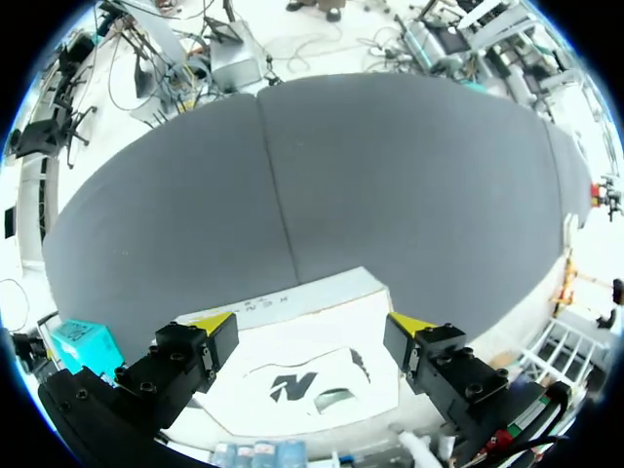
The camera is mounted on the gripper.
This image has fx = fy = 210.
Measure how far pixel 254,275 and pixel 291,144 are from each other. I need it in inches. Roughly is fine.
They're about 9 inches apart.
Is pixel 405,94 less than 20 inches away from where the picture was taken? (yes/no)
yes
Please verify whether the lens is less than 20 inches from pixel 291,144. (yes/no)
yes
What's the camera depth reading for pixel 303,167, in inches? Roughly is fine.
Depth: 13 inches.
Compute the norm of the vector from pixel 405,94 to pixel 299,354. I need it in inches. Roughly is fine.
Looks like 22 inches.
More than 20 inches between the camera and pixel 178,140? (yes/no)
no
